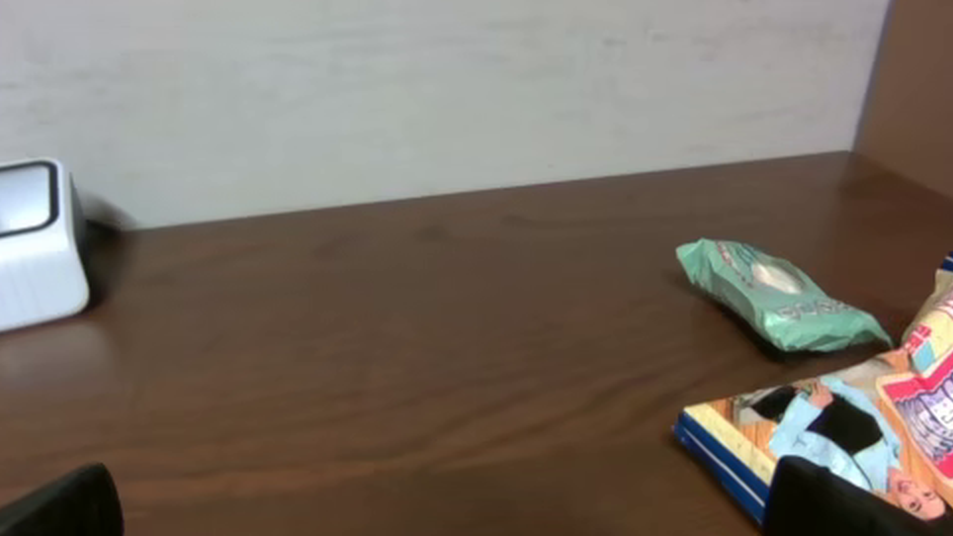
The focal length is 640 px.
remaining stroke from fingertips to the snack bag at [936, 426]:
6.6 inches.
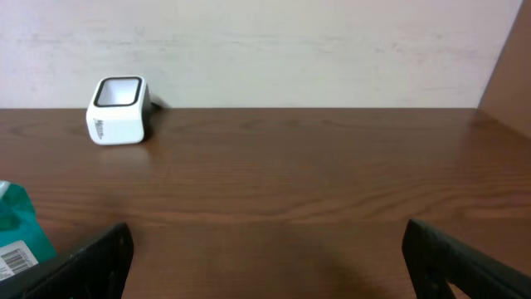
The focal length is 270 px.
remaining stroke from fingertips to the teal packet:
2.6 inches.
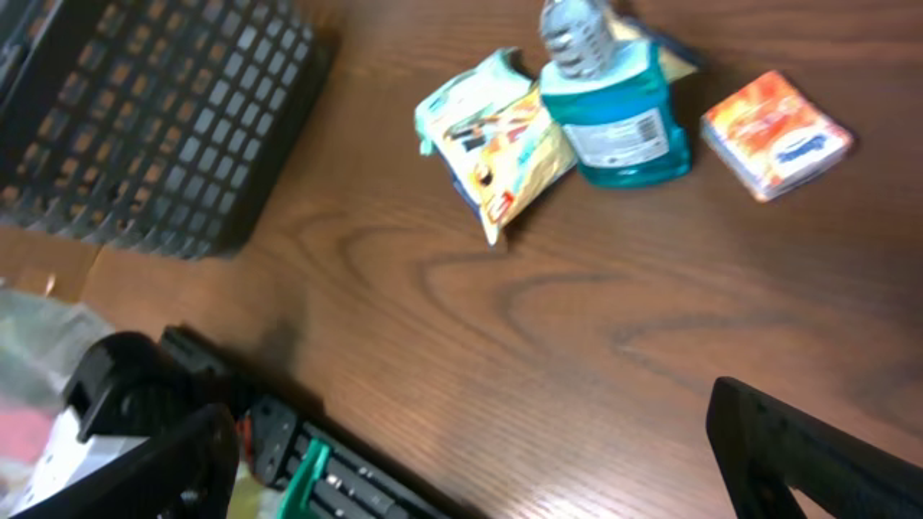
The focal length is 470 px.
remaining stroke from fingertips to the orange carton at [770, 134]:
9.2 inches.
